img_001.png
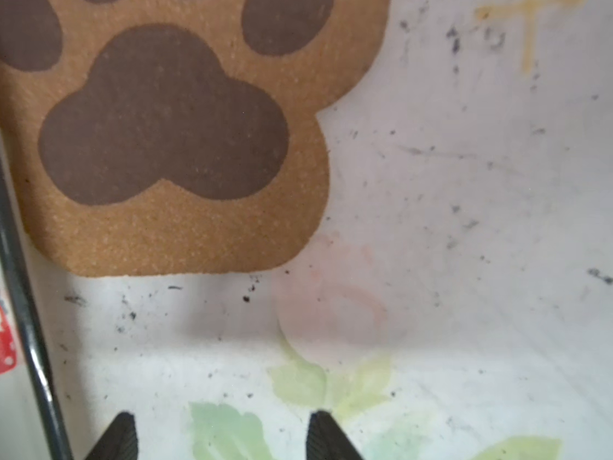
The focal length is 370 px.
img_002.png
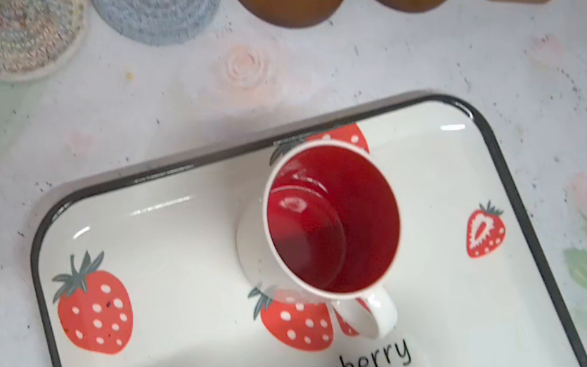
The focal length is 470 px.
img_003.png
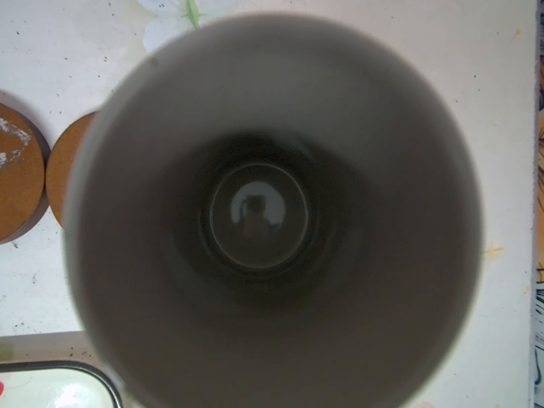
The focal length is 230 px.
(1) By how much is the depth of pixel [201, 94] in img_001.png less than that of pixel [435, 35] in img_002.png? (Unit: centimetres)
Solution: 34.3
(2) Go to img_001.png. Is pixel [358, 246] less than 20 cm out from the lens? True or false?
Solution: true
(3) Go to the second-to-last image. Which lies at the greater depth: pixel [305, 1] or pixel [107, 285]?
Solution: pixel [305, 1]
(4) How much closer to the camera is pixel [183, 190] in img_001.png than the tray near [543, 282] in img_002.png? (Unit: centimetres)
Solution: 28.4
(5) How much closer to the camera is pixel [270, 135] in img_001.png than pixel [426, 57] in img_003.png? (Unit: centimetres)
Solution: 13.2
